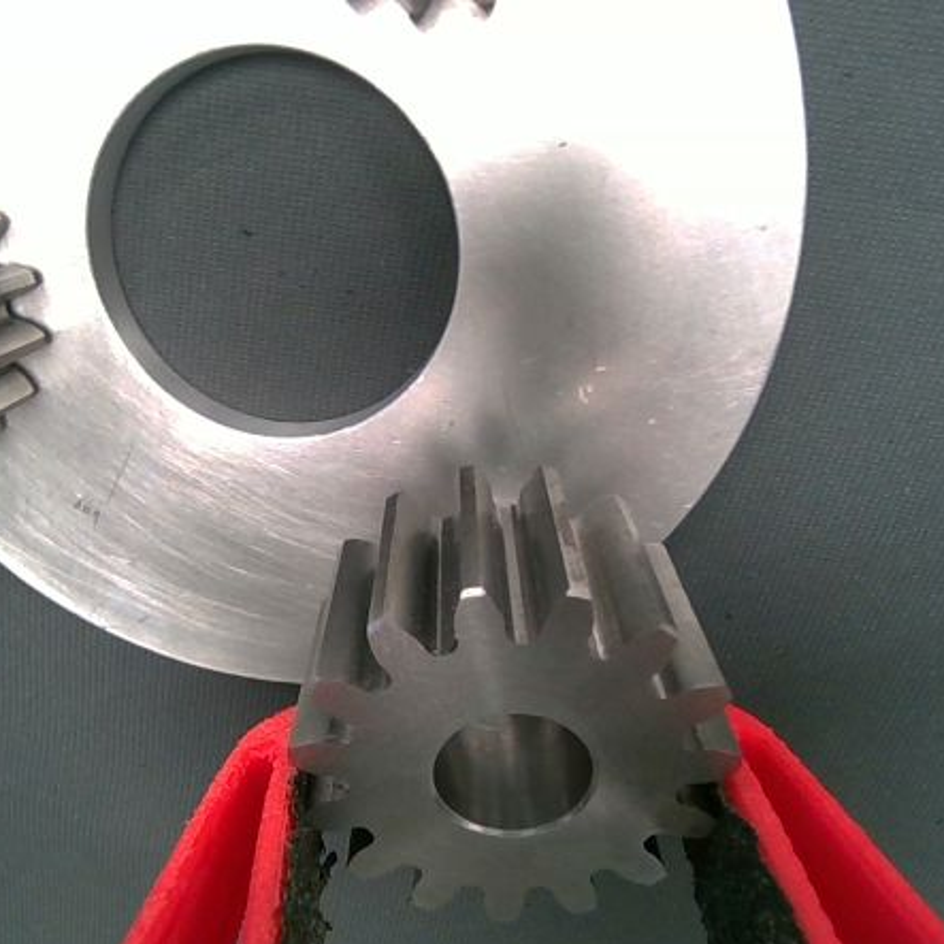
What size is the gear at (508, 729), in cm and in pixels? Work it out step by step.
Real size ≈ 4.9 cm
Edge pixels: (408, 500), (587, 910)
Size in pixels = √((587 − 408)² + (910 − 500)²) = 447 px
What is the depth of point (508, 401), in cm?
11.6
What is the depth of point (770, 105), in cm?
9.7
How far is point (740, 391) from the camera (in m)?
0.11
